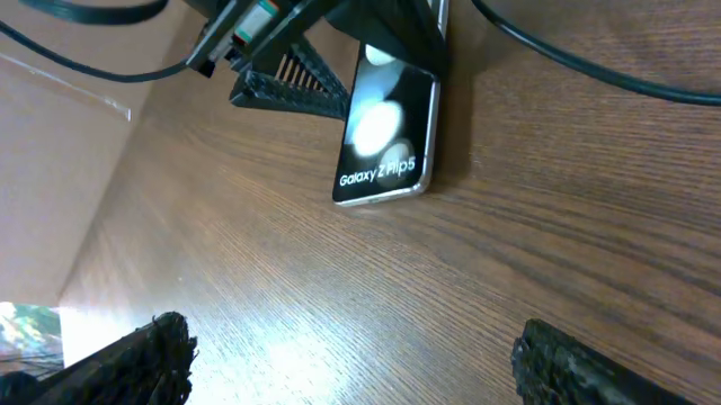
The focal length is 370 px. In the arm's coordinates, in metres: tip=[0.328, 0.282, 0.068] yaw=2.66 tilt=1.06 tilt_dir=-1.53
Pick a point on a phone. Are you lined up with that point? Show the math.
Phone: at (384, 170)
Spot straight below the gripper: (485, 348)
Gap right in the image ≈ -0.039 m
Gap up in the image ≈ 0.091 m
Image right, in the arm's axes = (cos(yaw), sin(yaw)) = (cos(2.66), sin(2.66)) = (-0.886, 0.463)
Image up, in the arm's axes = (-sin(yaw), cos(yaw)) = (-0.463, -0.886)
Move = gap right × image right + gap up × image up = -0.039 × (-0.886, 0.463) + 0.091 × (-0.463, -0.886) = (-0.008, -0.099) m
Target = tip + move = (0.328, 0.282) + (-0.008, -0.099) = (0.320, 0.183) m
Length of the move = √((-0.008)² + (-0.099)²) = 0.099 m
Lined up (within 0.02 m)? 0.099 ≥ 0.02, so no
